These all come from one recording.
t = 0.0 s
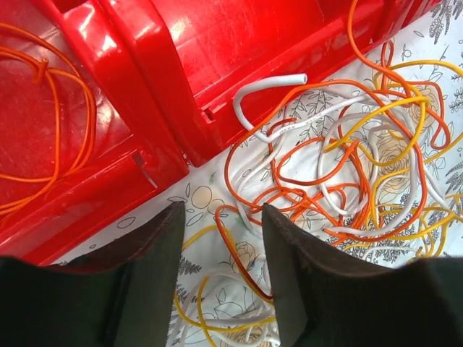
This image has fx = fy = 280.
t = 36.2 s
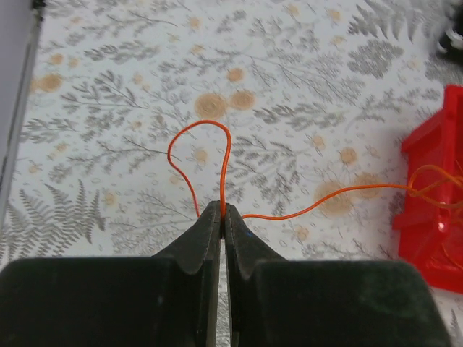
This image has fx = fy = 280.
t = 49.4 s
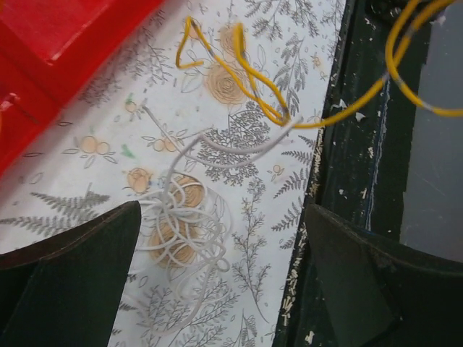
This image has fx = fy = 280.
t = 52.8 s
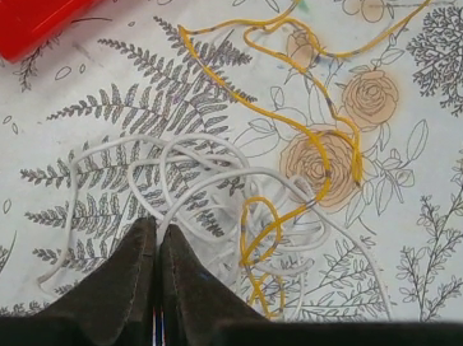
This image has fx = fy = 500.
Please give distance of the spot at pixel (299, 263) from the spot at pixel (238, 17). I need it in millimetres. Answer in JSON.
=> {"answer_mm": 120}
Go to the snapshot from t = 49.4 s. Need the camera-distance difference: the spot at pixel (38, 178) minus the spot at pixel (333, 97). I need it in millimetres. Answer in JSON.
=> {"answer_mm": -115}
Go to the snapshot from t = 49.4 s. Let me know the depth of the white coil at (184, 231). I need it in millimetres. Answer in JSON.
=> {"answer_mm": 230}
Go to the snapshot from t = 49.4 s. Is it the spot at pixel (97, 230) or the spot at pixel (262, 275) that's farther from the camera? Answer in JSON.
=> {"answer": "spot at pixel (262, 275)"}
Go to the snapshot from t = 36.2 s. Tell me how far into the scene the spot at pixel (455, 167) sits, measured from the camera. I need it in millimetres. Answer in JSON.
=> {"answer_mm": 310}
